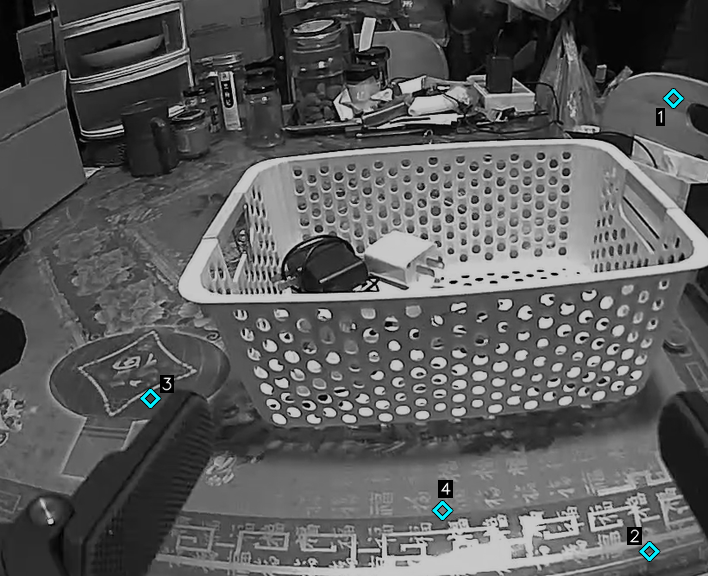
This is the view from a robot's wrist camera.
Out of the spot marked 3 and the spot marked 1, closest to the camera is the spot marked 3.
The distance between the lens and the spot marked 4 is 293 millimeters.
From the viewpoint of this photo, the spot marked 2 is 240 millimeters away.
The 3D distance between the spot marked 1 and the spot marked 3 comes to 879 millimeters.
